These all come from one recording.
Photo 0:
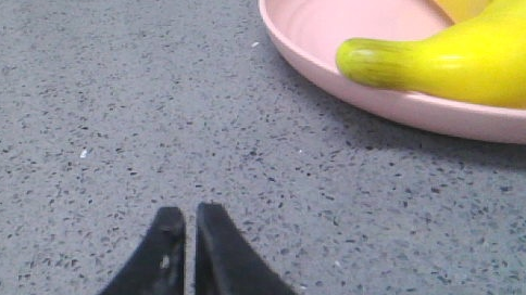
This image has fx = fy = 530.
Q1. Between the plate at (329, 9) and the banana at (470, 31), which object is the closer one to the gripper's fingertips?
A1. the banana

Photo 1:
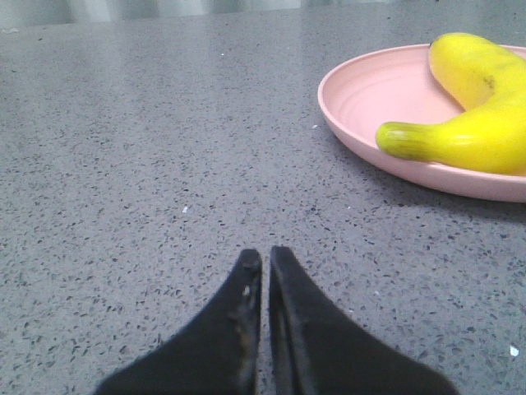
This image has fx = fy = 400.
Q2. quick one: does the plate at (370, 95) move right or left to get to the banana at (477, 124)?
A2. right

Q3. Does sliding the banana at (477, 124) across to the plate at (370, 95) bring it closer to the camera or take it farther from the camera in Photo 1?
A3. farther

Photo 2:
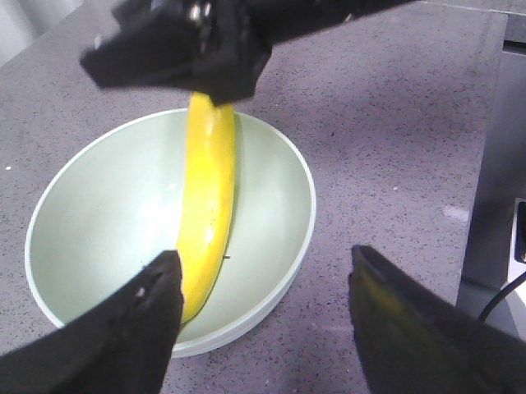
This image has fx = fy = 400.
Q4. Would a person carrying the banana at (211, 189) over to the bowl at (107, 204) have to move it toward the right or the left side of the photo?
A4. left

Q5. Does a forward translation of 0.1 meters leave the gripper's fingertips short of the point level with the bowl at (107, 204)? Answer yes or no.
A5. yes

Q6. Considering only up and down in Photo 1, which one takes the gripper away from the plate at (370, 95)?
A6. down

